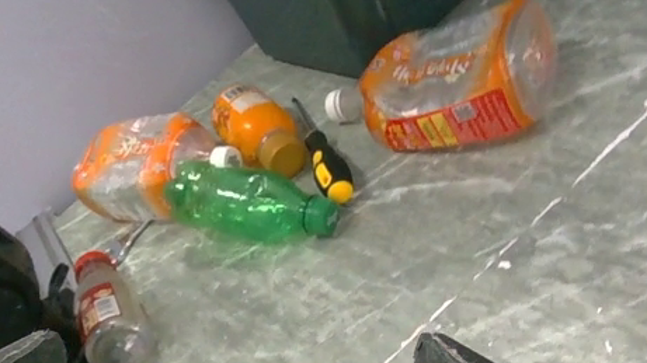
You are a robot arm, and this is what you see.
Q: lateral offset of the yellow-and-black screwdriver near (x=329, y=163) from the gripper fingers? A rough figure will do.
A: Right 60 mm.
Q: How far to go forward till I'm level with the orange bottle near (x=254, y=124)? A rough figure will do.
A: 391 mm.
Q: how far do I still have to push forward to be even with the yellow-and-black screwdriver near (x=329, y=163)
A rough figure will do.
A: 322 mm.
